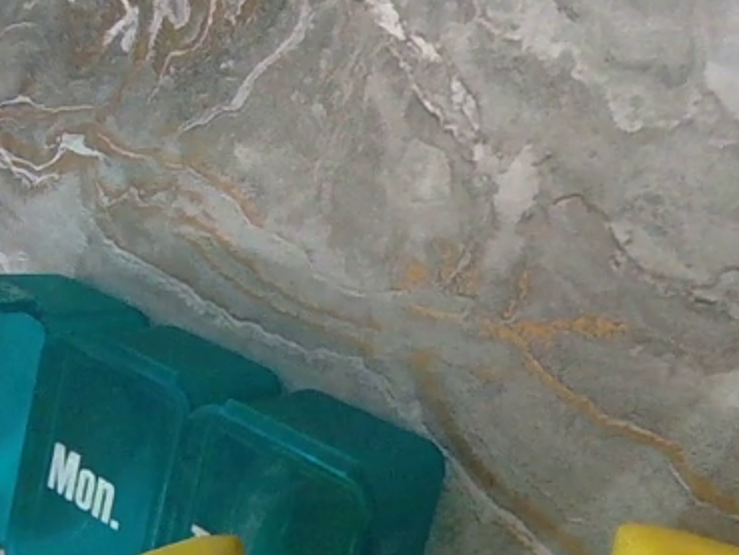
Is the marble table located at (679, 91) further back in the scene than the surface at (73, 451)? No
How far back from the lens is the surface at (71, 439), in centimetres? 11.2
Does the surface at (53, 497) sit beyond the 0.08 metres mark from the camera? Yes
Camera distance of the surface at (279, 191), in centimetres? 12.2
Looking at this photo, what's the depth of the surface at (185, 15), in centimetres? 13.1
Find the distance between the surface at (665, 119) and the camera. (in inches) 3.6
